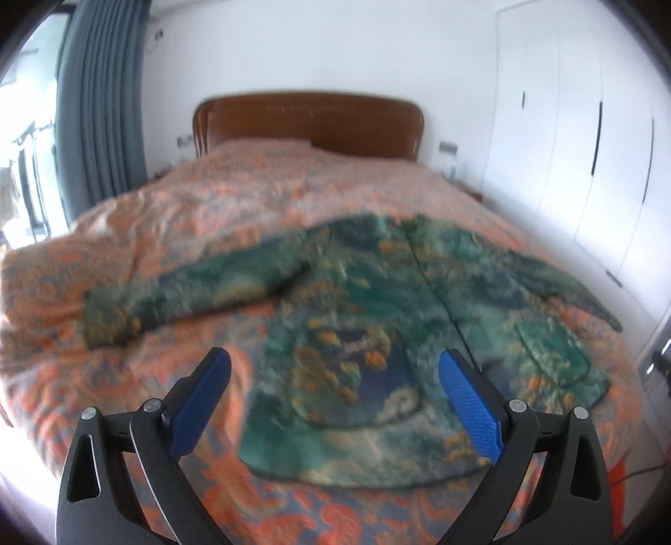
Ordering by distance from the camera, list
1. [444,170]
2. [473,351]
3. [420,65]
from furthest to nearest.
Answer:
[444,170] → [420,65] → [473,351]

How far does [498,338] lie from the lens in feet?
0.968

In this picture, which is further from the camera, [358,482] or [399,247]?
[399,247]

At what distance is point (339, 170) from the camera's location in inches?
46.94

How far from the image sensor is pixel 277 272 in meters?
0.381

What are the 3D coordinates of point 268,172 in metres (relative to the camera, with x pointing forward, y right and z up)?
(1.105, -0.300, 0.478)

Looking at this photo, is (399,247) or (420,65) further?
(420,65)

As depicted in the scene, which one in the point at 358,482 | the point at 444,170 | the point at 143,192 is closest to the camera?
the point at 358,482

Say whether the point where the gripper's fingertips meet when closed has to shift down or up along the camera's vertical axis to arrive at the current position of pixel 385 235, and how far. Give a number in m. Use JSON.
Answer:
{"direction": "up", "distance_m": 0.119}

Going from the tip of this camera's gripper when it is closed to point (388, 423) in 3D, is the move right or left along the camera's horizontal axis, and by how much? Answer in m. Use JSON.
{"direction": "right", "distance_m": 0.048}

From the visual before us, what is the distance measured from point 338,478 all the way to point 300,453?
36 millimetres

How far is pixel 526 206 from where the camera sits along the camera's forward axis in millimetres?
1493

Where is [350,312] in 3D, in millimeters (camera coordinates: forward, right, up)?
(327, 22, -47)

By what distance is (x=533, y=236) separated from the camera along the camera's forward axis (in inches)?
56.74

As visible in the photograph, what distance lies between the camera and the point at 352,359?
0.836ft

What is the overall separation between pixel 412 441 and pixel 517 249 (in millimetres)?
636

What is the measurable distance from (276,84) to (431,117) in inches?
47.92

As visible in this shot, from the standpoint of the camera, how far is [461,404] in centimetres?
8.1

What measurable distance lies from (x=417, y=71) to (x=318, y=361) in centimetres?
214.0

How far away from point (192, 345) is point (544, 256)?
866 millimetres

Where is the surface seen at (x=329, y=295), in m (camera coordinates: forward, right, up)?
(0.356, -0.005, -0.028)

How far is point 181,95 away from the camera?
1.377 meters

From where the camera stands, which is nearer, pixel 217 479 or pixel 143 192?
pixel 217 479

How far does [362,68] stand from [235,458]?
2112 millimetres

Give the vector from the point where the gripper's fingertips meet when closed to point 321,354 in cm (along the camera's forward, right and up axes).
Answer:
(12.8, -1.1, -4.7)

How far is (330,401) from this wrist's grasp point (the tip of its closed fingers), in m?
0.110

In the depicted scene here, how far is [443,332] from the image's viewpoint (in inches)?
12.14
